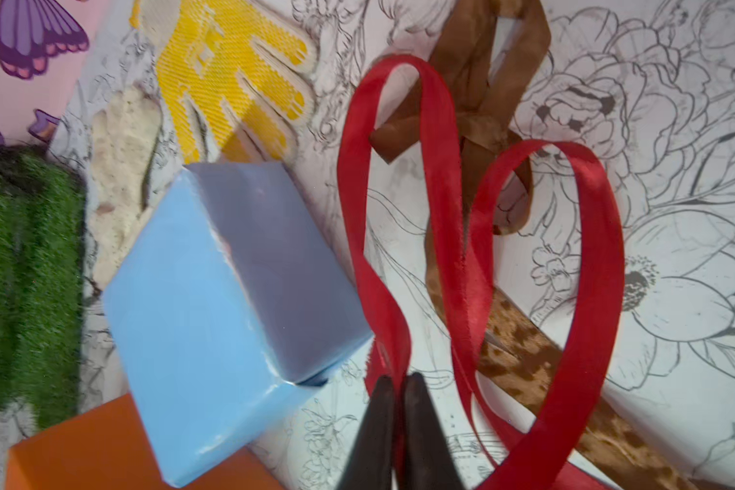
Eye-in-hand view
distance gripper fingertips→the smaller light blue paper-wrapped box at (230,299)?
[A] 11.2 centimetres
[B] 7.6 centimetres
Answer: A
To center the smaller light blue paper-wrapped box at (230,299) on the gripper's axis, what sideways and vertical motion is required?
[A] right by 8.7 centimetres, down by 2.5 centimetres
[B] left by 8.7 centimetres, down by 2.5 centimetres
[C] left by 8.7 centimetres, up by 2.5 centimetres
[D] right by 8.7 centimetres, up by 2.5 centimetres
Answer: B
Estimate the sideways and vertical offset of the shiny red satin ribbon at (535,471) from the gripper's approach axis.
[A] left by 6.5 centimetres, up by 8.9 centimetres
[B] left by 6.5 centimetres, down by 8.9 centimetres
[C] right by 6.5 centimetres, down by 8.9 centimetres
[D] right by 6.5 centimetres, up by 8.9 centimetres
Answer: C
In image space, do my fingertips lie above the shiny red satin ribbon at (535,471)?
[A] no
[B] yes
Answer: B
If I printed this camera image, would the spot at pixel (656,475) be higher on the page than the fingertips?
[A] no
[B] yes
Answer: A
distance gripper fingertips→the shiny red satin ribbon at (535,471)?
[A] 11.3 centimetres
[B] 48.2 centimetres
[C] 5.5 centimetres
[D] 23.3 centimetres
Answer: A
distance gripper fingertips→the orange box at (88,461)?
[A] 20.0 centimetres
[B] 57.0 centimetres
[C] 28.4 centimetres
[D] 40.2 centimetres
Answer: C
